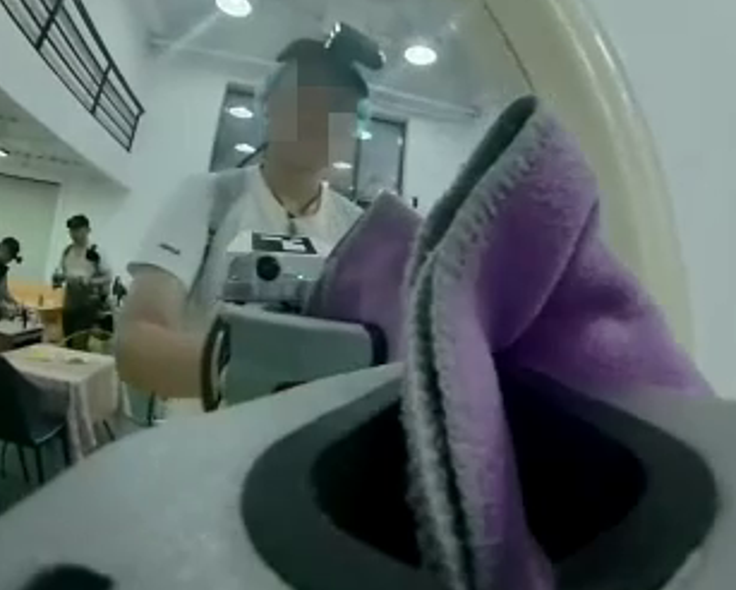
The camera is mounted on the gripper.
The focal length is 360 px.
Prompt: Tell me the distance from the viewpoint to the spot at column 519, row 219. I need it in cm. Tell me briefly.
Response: Maybe 8.4 centimetres.

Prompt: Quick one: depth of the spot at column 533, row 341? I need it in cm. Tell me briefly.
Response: The depth is 10.5 centimetres.

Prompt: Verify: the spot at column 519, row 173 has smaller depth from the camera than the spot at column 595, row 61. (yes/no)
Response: Yes

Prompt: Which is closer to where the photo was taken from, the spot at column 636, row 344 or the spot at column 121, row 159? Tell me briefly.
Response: The spot at column 636, row 344 is closer.

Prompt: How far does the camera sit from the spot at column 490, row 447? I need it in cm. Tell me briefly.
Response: Around 7.9 centimetres.

